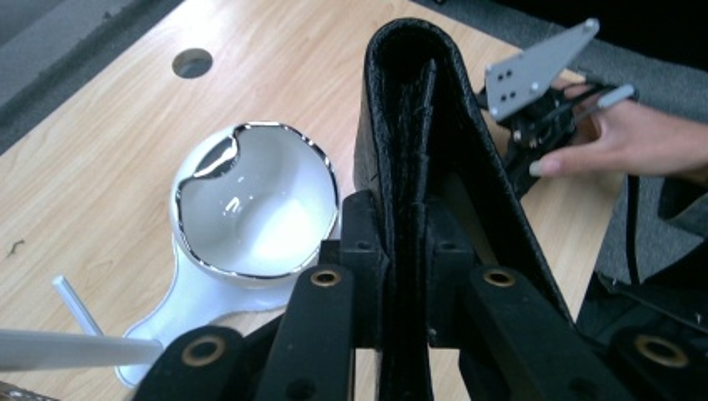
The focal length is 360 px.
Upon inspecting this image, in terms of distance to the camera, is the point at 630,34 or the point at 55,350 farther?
the point at 630,34

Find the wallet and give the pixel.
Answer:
[418, 109]

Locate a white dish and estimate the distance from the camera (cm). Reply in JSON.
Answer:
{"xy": [252, 204], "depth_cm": 35.8}

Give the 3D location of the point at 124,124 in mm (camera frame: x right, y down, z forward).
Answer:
(-264, -87, 413)

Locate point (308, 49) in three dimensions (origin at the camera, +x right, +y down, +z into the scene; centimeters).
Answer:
(-6.0, -19.5, 46.5)

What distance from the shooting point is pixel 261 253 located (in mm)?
341

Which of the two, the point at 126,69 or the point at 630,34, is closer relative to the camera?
the point at 126,69

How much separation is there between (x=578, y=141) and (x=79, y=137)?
20.61 inches

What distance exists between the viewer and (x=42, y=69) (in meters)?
1.191

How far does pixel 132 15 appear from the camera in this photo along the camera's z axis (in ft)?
4.266

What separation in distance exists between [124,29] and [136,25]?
41mm

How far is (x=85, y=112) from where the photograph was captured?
1.370 ft

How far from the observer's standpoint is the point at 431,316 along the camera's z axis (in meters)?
0.081

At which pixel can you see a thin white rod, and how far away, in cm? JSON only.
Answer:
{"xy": [74, 346], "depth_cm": 21.1}

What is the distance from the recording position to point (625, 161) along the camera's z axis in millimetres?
296

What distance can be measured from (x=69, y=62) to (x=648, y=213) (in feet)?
6.362

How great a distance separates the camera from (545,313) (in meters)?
0.061

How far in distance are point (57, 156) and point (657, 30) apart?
5.188ft

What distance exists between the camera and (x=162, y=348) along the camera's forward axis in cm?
31.0

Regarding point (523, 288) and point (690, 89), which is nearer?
point (523, 288)
